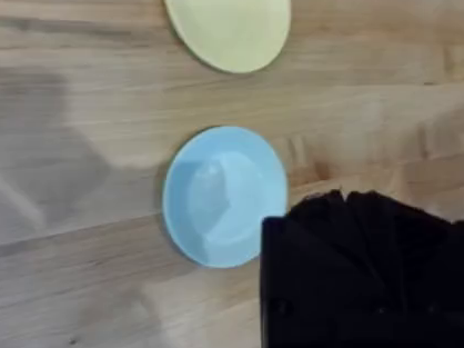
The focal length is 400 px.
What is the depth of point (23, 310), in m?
0.258
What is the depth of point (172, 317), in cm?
31.5
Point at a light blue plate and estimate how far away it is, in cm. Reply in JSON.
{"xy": [222, 194], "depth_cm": 32.9}
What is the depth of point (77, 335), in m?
0.277
